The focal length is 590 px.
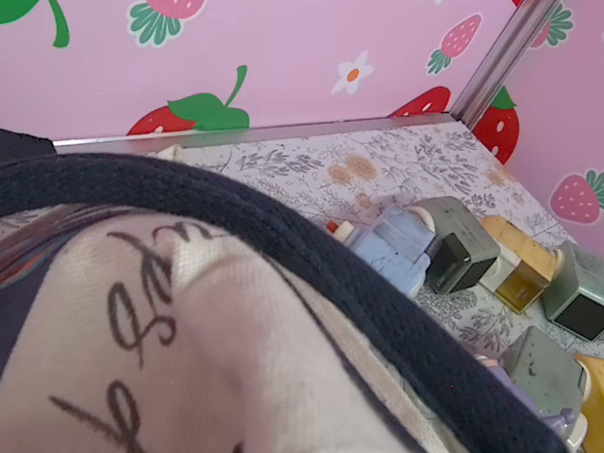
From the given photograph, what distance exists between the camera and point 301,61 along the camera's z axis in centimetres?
60.8

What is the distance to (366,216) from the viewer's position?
610mm

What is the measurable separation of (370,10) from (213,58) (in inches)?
7.27

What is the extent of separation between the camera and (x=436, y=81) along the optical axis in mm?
779

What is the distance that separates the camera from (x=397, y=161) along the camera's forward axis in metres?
0.70

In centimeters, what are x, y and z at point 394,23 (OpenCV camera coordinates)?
(10.3, -21.8, 64.4)

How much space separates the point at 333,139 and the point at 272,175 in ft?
0.39

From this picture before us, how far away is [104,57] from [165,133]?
0.377ft

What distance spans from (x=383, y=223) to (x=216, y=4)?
0.23 meters

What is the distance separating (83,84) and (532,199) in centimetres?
56.4

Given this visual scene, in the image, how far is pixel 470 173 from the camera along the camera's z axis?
0.74 metres

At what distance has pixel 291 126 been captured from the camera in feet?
2.18

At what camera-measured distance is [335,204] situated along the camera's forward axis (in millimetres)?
605

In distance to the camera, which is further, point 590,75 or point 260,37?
point 590,75

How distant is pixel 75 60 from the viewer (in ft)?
1.51

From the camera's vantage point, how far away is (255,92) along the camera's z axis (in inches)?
23.74

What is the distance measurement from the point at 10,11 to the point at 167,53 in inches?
5.48

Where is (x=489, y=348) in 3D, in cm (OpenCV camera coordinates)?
(16.5, 9.6, 55.3)

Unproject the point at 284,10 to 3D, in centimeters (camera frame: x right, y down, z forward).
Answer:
(-1.9, -19.7, 54.3)
